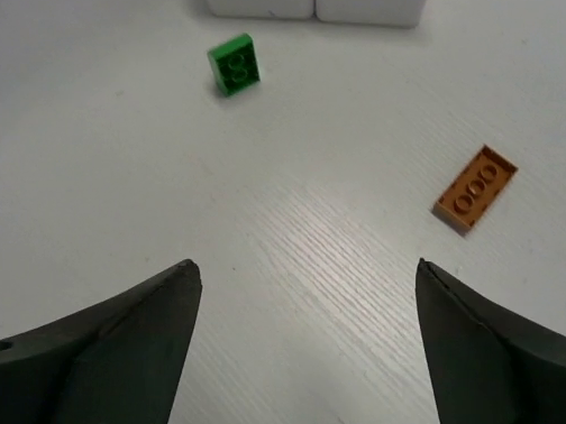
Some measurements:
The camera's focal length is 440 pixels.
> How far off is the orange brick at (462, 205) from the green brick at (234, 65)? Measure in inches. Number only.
7.9
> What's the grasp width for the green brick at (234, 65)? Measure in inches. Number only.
1.4
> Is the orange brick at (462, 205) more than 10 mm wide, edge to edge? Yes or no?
Yes
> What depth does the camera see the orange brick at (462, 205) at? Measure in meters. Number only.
0.320
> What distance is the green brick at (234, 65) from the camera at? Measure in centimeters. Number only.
33.2
